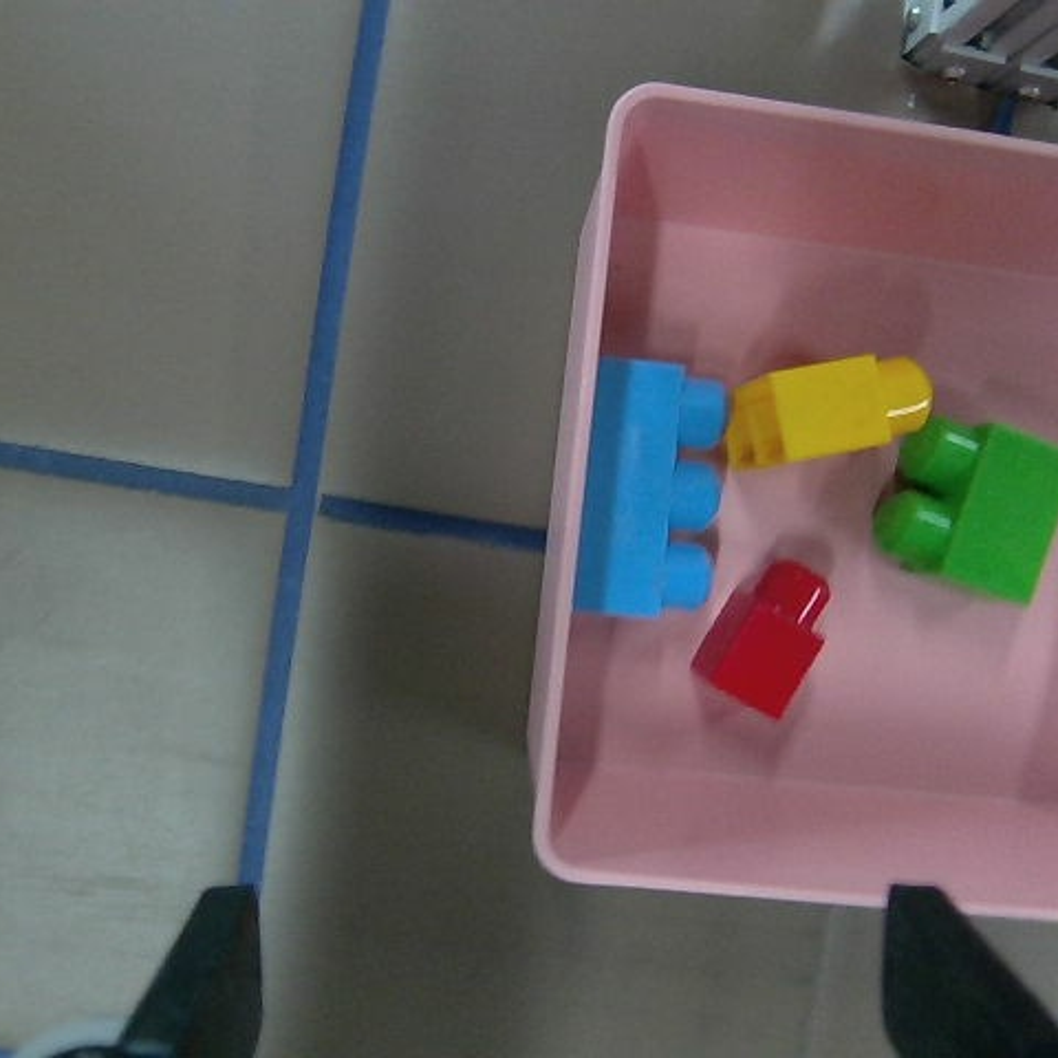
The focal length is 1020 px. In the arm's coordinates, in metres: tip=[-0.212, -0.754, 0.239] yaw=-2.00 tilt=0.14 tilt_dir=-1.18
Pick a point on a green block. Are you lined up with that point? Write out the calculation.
Green block: at (975, 516)
Going straight down, the gripper lands at: (479, 671)
Offset right in the image ~ 0.183 m
Offset up in the image ~ 0.057 m
Image right, in the arm's axes = (cos(yaw), sin(yaw)) = (cos(-2.00), sin(-2.00)) = (-0.416, -0.909)
Image up, in the arm's axes = (-sin(yaw), cos(yaw)) = (0.909, -0.416)
Move = offset right * image right + offset up * image up = 0.183 * (-0.416, -0.909) + 0.057 * (0.909, -0.416) = (-0.024, -0.190) m
Goal = tip + move = (-0.212, -0.754) + (-0.024, -0.190) = (-0.236, -0.944) m
Distance to move = sqrt((-0.024)**2 + (-0.190)**2) = 0.192 m
Lined up (within 0.02 m)? 0.192 >= 0.02, so no
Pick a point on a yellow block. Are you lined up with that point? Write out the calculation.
Yellow block: at (838, 406)
Going straight down, the gripper lands at: (479, 671)
Offset right in the image ~ 0.125 m
Offset up in the image ~ 0.097 m
Image right, in the arm's axes = (cos(yaw), sin(yaw)) = (cos(-2.00), sin(-2.00)) = (-0.416, -0.909)
Image up, in the arm's axes = (-sin(yaw), cos(yaw)) = (0.909, -0.416)
Move = offset right * image right + offset up * image up = 0.125 * (-0.416, -0.909) + 0.097 * (0.909, -0.416) = (0.036, -0.154) m
Goal = tip + move = (-0.212, -0.754) + (0.036, -0.154) = (-0.176, -0.908) m
Distance to move = sqrt(0.036**2 + (-0.154)**2) = 0.158 m
Lined up (within 0.02 m)? 0.158 >= 0.02, so no
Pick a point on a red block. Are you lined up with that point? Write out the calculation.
Red block: at (754, 655)
Going straight down, the gripper lands at: (479, 671)
Offset right in the image ~ 0.100 m
Offset up in the image ~ 0.006 m
Image right, in the arm's axes = (cos(yaw), sin(yaw)) = (cos(-2.00), sin(-2.00)) = (-0.416, -0.909)
Image up, in the arm's axes = (-sin(yaw), cos(yaw)) = (0.909, -0.416)
Move = offset right * image right + offset up * image up = 0.100 * (-0.416, -0.909) + 0.006 * (0.909, -0.416) = (-0.036, -0.093) m
Goal = tip + move = (-0.212, -0.754) + (-0.036, -0.093) = (-0.248, -0.847) m
Distance to move = sqrt((-0.036)**2 + (-0.093)**2) = 0.100 m
Lined up (within 0.02 m)? 0.100 >= 0.02, so no
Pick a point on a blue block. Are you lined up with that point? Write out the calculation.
Blue block: at (653, 413)
Going straight down, the gripper lands at: (479, 671)
Offset right in the image ~ 0.062 m
Offset up in the image ~ 0.097 m
Image right, in the arm's axes = (cos(yaw), sin(yaw)) = (cos(-2.00), sin(-2.00)) = (-0.416, -0.909)
Image up, in the arm's axes = (-sin(yaw), cos(yaw)) = (0.909, -0.416)
Move = offset right * image right + offset up * image up = 0.062 * (-0.416, -0.909) + 0.097 * (0.909, -0.416) = (0.062, -0.097) m
Goal = tip + move = (-0.212, -0.754) + (0.062, -0.097) = (-0.150, -0.851) m
Distance to move = sqrt(0.062**2 + (-0.097)**2) = 0.115 m
Lined up (within 0.02 m)? 0.115 >= 0.02, so no
